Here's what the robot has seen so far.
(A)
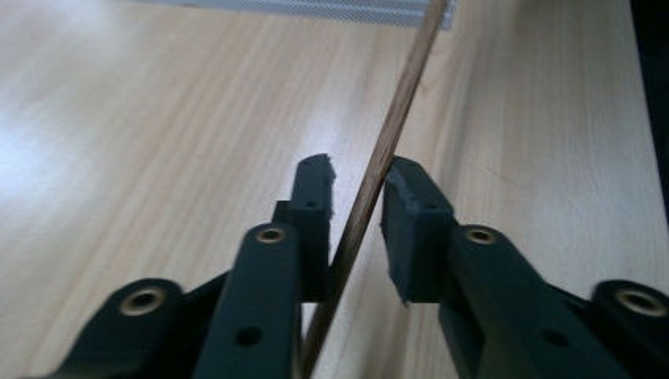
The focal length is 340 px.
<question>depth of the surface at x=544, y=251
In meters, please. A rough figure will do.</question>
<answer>0.13</answer>
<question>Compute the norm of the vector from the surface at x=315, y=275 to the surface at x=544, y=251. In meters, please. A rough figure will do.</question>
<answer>0.10</answer>
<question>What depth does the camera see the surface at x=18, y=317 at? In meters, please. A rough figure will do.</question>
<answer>0.15</answer>
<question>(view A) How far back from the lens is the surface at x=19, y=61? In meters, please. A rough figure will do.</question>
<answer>0.24</answer>
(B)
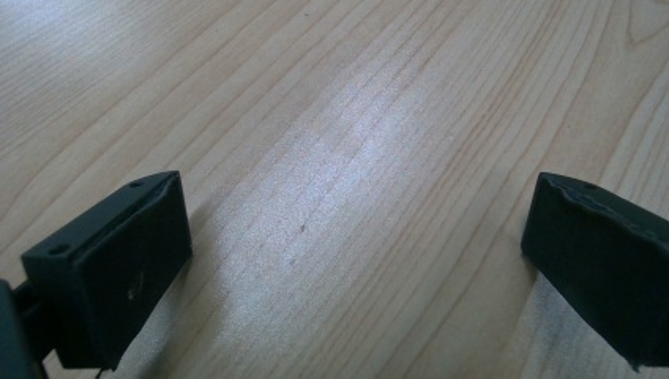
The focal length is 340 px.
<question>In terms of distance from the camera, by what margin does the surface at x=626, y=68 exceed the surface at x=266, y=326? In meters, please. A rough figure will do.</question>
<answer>0.03</answer>
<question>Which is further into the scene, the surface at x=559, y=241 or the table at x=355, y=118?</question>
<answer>table at x=355, y=118</answer>
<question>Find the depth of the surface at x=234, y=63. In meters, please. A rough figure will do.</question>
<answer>0.12</answer>
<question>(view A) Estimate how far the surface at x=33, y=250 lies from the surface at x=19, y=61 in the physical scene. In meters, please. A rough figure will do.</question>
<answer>0.16</answer>
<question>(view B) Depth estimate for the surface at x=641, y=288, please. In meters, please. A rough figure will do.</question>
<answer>0.06</answer>
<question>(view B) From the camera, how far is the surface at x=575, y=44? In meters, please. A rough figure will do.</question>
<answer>0.13</answer>
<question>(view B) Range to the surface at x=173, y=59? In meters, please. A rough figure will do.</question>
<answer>0.12</answer>
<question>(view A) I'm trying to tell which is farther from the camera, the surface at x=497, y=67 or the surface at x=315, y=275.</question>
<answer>surface at x=497, y=67</answer>
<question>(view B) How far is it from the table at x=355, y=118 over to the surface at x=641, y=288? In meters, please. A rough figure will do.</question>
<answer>0.08</answer>
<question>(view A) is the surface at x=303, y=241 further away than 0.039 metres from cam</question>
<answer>Yes.</answer>
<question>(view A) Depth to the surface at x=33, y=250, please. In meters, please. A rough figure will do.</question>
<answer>0.16</answer>
